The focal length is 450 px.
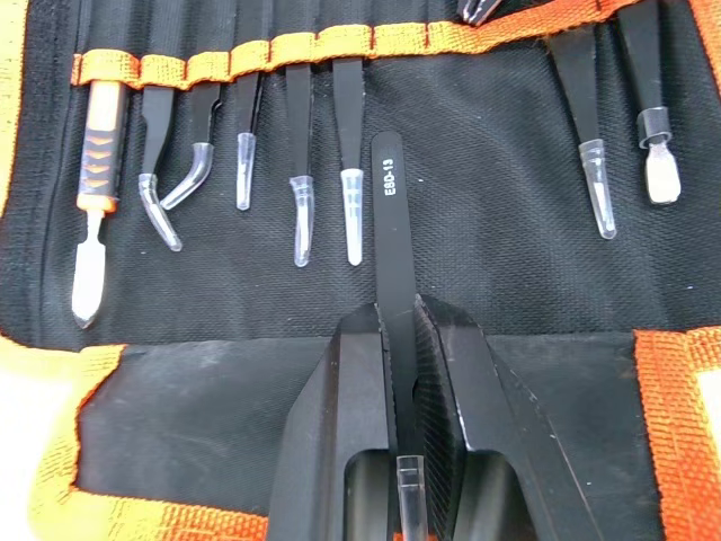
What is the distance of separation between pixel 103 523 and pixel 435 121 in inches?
5.12

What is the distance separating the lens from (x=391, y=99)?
13.1 cm

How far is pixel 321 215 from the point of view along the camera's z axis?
127 millimetres

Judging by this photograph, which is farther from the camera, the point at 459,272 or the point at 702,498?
the point at 459,272

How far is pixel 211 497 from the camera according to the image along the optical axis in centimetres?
9.9

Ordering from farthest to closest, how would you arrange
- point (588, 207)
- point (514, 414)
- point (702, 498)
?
1. point (588, 207)
2. point (702, 498)
3. point (514, 414)

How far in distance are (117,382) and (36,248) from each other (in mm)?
54

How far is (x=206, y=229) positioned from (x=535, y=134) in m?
0.099

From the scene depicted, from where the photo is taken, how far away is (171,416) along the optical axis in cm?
10.8

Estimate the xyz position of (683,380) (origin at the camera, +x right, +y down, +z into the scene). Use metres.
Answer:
(0.070, 0.024, 0.096)

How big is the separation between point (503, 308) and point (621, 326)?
0.028m

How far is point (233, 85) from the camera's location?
0.468 ft

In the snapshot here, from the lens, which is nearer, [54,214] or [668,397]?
[668,397]

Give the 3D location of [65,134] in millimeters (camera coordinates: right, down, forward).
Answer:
(-95, -43, 141)

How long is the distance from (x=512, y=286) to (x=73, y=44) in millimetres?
160

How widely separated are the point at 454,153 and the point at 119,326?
0.359 feet

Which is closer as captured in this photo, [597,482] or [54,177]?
[597,482]

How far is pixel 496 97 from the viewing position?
12.6cm

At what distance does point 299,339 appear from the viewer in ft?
0.381

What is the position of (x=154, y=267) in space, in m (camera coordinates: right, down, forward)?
(-0.063, -0.001, 0.134)

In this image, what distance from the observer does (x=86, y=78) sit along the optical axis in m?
0.142

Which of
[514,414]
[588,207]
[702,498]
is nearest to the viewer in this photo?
[514,414]

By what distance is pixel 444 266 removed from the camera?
0.385ft
